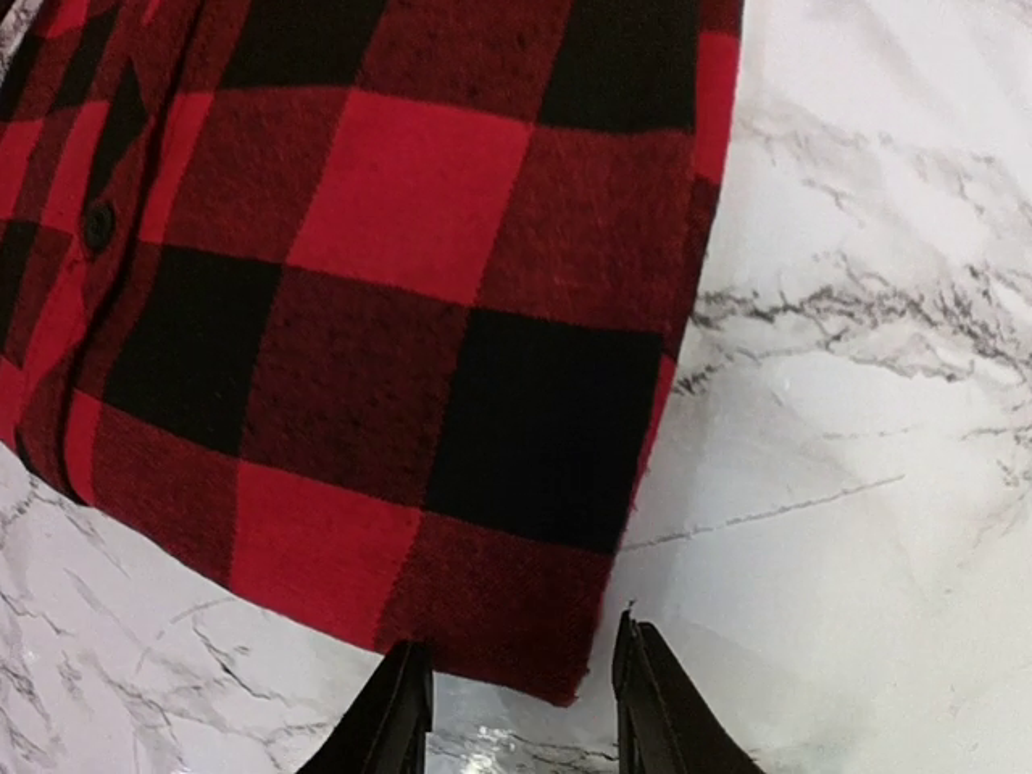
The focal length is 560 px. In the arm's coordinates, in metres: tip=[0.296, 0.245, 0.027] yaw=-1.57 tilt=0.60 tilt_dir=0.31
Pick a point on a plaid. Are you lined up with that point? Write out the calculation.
Plaid: pixel (349, 262)
Going straight down, the gripper lands at: (515, 651)
Offset right in the picture ≈ -0.030 m
Offset up in the picture ≈ 0.076 m
Picture right, in the arm's axes = (cos(yaw), sin(yaw)) = (cos(-1.57), sin(-1.57)) = (0.001, -1.000)
Picture up, in the arm's axes = (-sin(yaw), cos(yaw)) = (1.000, 0.001)
Move = offset right · picture right + offset up · picture up = -0.030 · (0.001, -1.000) + 0.076 · (1.000, 0.001) = (0.076, 0.030) m
Goal = tip + move = (0.296, 0.245) + (0.076, 0.030) = (0.372, 0.275) m
Length of the move = √(0.076² + 0.030²) = 0.082 m
Lined up (within 0.02 m)? 0.082 ≥ 0.02, so no
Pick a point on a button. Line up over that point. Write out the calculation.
Button: pixel (99, 224)
Going straight down, the gripper lands at: (515, 651)
Offset right in the picture ≈ -0.104 m
Offset up in the picture ≈ 0.095 m
Picture right, in the arm's axes = (cos(yaw), sin(yaw)) = (cos(-1.57), sin(-1.57)) = (0.001, -1.000)
Picture up, in the arm's axes = (-sin(yaw), cos(yaw)) = (1.000, 0.001)
Move = offset right · picture right + offset up · picture up = -0.104 · (0.001, -1.000) + 0.095 · (1.000, 0.001) = (0.095, 0.104) m
Goal = tip + move = (0.296, 0.245) + (0.095, 0.104) = (0.391, 0.349) m
Length of the move = √(0.095² + 0.104²) = 0.141 m
Already lined up (within 0.02 m)? 0.141 ≥ 0.02, so no
